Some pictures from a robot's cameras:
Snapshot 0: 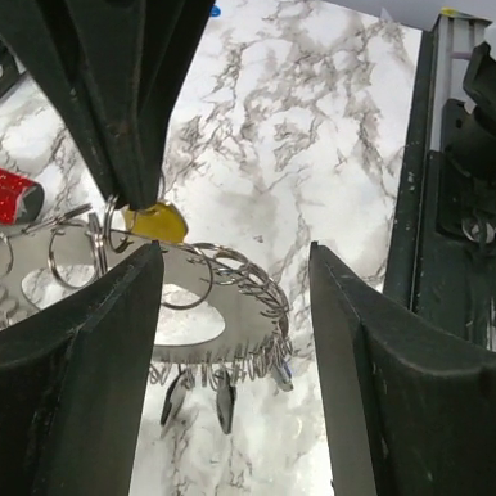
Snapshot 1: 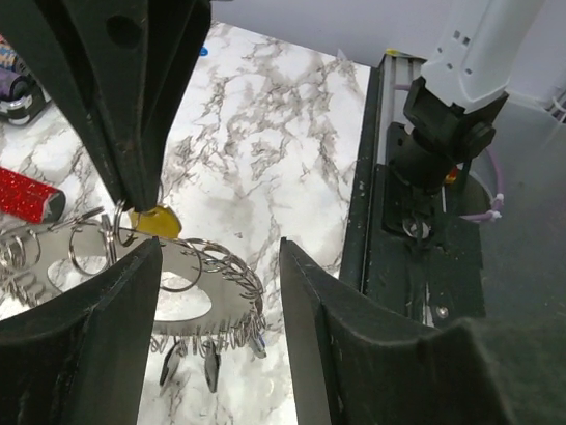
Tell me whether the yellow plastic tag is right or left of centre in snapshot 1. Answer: Left.
